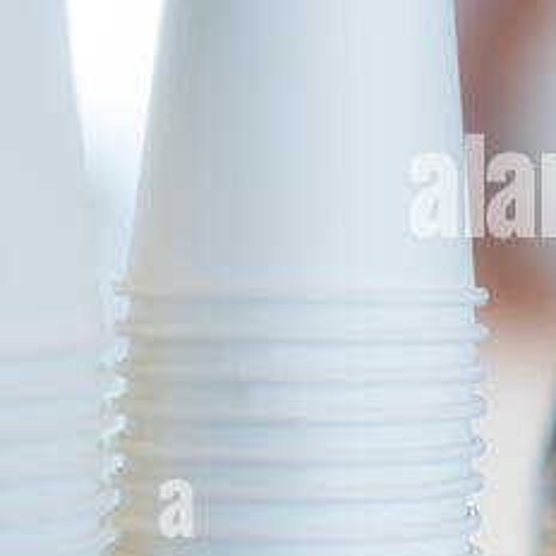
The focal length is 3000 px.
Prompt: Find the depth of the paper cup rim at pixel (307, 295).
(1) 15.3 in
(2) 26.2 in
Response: 2

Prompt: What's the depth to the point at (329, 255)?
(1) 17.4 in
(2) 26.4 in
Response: 2

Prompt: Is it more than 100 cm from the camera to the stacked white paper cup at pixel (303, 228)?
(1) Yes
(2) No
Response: 2

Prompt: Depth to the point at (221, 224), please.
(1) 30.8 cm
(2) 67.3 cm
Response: 2

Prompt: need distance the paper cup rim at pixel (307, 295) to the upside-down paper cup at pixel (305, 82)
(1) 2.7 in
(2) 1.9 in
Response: 2

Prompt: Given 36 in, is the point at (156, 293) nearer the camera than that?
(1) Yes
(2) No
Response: 1

